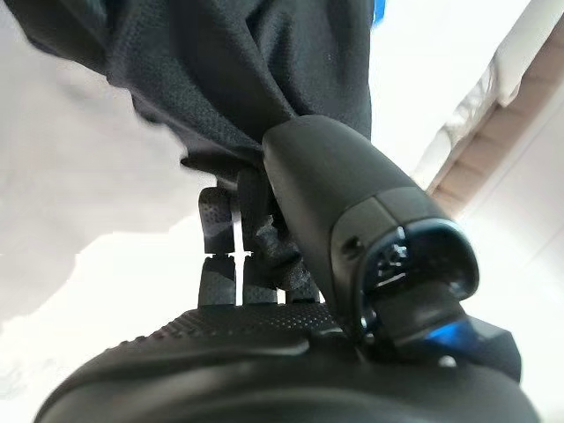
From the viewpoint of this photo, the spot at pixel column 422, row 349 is 1.9 inches away.
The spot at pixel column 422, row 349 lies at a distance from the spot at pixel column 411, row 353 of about 0.1 inches.
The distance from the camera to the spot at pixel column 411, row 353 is 1.9 inches.
